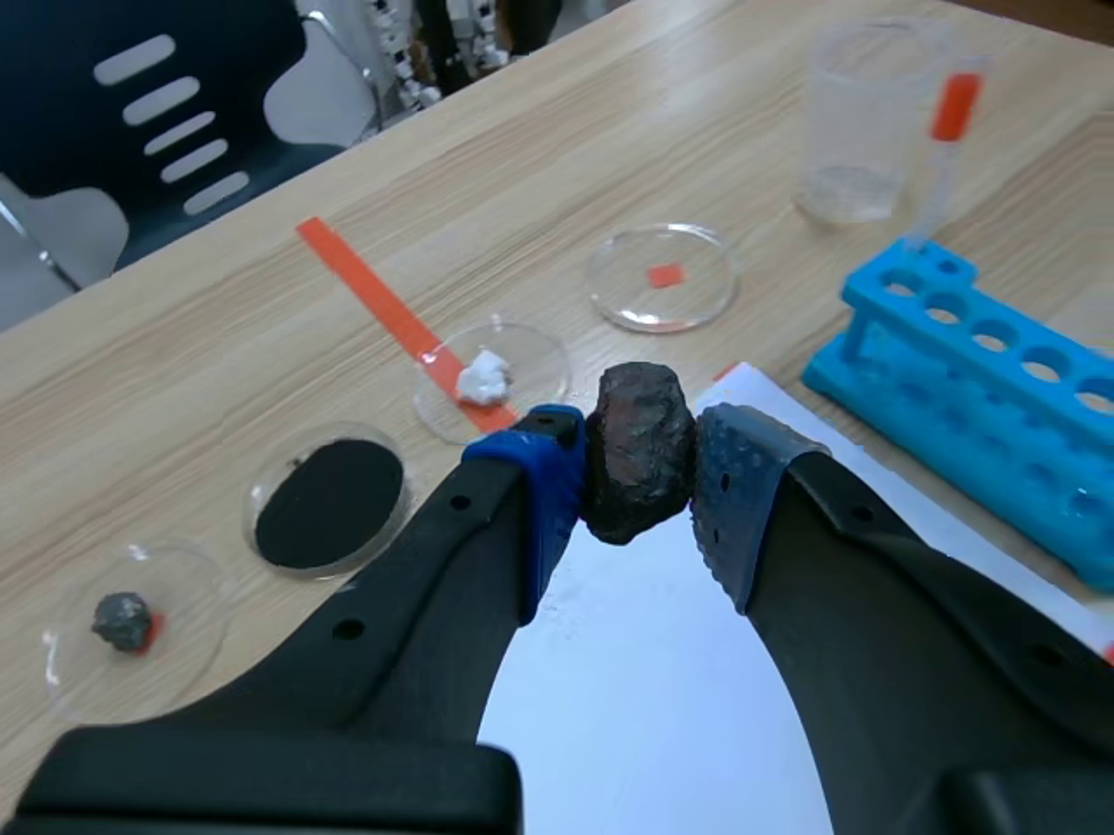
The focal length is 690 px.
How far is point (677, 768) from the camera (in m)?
0.268
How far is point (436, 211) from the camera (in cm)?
50.1
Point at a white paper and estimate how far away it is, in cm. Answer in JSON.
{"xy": [644, 714], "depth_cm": 28.1}
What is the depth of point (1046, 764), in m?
0.061
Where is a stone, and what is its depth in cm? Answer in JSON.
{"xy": [639, 425], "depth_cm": 11.9}
